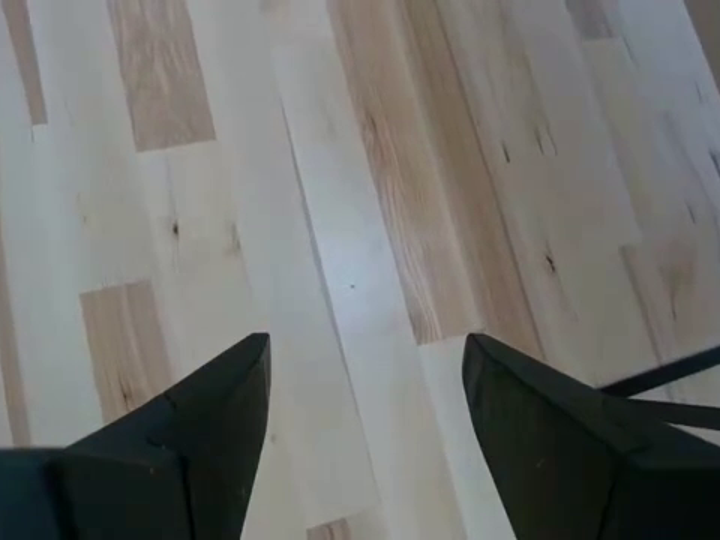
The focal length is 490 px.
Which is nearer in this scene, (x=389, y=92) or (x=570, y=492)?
(x=570, y=492)

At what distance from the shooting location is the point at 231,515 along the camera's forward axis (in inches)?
3.05

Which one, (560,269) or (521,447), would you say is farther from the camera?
(560,269)

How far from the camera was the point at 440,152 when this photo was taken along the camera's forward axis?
0.316m

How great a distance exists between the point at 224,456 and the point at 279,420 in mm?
205

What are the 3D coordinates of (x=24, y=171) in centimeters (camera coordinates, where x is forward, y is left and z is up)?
(25.4, 18.6, 5.4)

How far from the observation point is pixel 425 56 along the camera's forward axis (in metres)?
0.325

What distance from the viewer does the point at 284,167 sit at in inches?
11.43

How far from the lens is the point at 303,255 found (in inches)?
11.20

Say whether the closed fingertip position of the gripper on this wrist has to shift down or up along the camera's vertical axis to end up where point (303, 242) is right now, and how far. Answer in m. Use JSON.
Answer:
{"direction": "up", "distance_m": 0.035}

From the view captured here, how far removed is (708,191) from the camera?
1.166 feet

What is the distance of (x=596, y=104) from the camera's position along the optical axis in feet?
1.143

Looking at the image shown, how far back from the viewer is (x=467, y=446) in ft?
0.950

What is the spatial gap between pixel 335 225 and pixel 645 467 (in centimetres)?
24.4

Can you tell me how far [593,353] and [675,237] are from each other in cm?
10.3

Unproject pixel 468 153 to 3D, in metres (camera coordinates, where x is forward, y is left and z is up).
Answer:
(0.321, -0.069, 0.075)

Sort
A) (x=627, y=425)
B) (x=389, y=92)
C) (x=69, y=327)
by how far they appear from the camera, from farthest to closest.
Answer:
(x=389, y=92)
(x=69, y=327)
(x=627, y=425)

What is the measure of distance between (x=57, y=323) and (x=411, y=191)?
0.216 meters

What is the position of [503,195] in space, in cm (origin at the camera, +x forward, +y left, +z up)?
(32.1, -9.1, 4.8)

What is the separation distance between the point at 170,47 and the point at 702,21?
0.867ft

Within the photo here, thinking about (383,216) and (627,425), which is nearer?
(627,425)

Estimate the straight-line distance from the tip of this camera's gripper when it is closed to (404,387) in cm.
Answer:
18.5

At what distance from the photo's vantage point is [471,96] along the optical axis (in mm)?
328

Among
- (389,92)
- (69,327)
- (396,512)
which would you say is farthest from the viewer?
(389,92)

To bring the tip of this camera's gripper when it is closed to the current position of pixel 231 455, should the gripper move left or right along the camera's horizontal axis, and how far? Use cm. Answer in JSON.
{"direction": "left", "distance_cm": 2.2}

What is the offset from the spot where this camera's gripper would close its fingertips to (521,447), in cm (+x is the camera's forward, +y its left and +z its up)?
(-2.7, -2.5, -1.1)

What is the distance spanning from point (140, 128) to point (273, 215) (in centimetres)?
9.2
